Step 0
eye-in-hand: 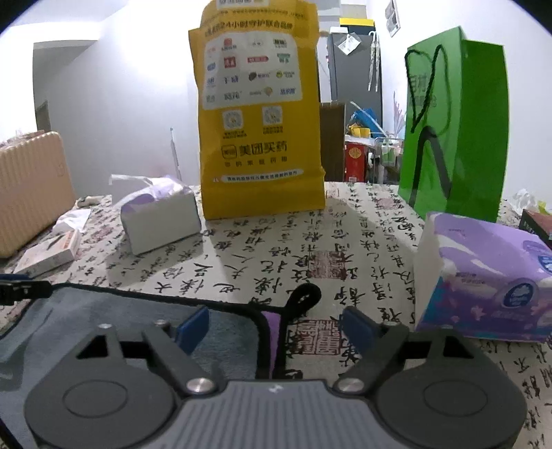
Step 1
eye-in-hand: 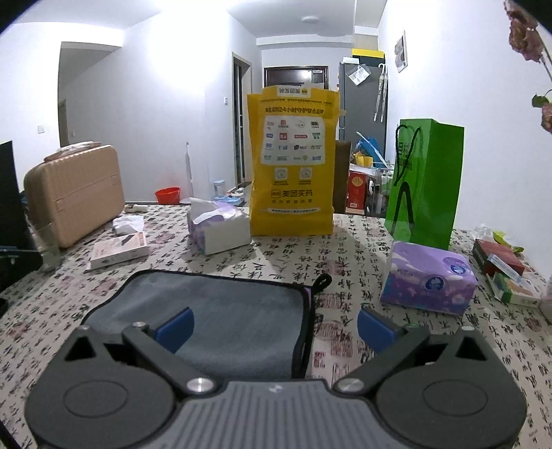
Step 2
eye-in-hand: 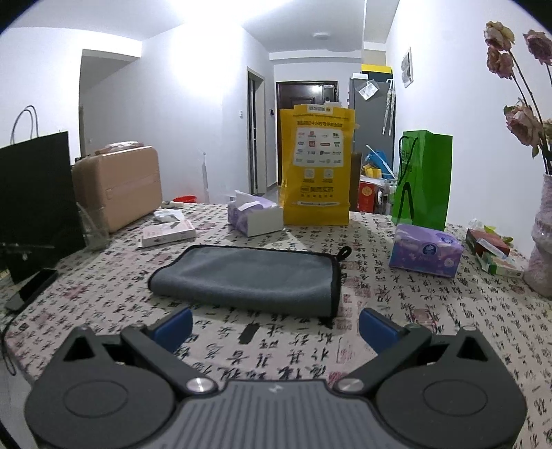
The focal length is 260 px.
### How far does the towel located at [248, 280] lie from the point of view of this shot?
Around 38.2 cm.

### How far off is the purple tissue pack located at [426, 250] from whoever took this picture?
It's roughly 39.5 cm from the lens.

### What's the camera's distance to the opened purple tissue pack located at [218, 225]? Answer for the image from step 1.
It's roughly 46.0 cm from the lens.

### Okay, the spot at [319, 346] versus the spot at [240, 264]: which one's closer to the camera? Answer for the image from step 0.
It looks like the spot at [319, 346] is nearer.

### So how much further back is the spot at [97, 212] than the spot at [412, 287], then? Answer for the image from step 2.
Roughly 13.0 cm.

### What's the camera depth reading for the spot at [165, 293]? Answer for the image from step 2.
Maybe 36.2 cm.

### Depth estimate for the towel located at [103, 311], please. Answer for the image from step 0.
About 18.8 cm.

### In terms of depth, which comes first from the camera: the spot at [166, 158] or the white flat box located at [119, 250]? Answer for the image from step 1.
Pretty sure it's the white flat box located at [119, 250].

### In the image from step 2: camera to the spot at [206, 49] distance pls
Maybe 229.0 cm.

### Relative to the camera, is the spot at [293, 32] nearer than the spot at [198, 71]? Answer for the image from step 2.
No.

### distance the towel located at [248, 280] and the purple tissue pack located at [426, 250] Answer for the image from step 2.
About 30.7 cm, straight-line.

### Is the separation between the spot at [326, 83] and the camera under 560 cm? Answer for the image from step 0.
Yes.

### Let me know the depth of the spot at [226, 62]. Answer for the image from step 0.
22.4 cm or so.

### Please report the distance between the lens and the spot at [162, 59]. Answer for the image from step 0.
The depth is 193.8 cm.

